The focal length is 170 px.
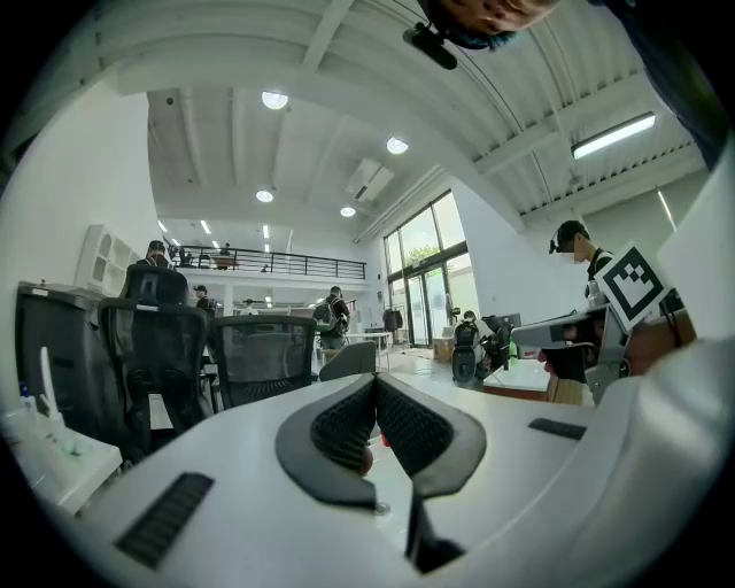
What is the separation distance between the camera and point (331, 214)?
19.875ft

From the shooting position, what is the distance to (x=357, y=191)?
15.722 feet

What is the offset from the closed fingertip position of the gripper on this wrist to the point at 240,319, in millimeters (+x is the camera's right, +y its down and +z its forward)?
(-539, 65, 498)

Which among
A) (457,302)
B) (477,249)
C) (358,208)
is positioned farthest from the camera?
(358,208)

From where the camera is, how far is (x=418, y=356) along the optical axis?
3.879 meters

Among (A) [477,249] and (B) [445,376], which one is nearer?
(B) [445,376]

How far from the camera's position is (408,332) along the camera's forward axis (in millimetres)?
5303

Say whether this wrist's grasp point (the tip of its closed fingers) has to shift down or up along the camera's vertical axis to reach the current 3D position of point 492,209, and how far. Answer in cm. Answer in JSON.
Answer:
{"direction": "up", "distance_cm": 180.5}

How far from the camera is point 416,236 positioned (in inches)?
210.14

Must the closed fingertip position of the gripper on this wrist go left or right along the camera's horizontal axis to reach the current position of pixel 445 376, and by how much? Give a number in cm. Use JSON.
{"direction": "right", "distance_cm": 113.7}

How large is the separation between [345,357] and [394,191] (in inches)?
218.89

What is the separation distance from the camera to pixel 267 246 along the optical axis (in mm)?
5097

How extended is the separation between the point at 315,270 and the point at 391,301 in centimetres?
285.0

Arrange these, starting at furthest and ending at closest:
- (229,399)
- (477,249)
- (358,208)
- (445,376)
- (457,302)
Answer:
1. (358,208)
2. (457,302)
3. (477,249)
4. (445,376)
5. (229,399)

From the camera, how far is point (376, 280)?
20.986 ft

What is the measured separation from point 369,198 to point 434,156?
422.7 centimetres

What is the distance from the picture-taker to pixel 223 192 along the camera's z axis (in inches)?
153.40

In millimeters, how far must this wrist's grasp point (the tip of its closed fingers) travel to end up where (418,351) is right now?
4708

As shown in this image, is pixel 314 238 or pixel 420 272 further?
pixel 314 238

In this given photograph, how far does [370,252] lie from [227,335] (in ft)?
21.248

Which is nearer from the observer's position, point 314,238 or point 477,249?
point 477,249

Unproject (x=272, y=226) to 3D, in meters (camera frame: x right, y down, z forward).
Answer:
(-3.213, -2.105, 5.069)

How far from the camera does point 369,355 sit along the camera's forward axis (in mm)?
1100

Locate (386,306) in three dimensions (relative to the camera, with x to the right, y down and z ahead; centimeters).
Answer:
(54.5, 52.9, 598.3)

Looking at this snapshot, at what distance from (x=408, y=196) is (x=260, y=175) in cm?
438.6

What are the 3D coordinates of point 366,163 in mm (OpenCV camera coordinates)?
(-100, -3298, 3906)

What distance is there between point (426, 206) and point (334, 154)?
3.045 meters
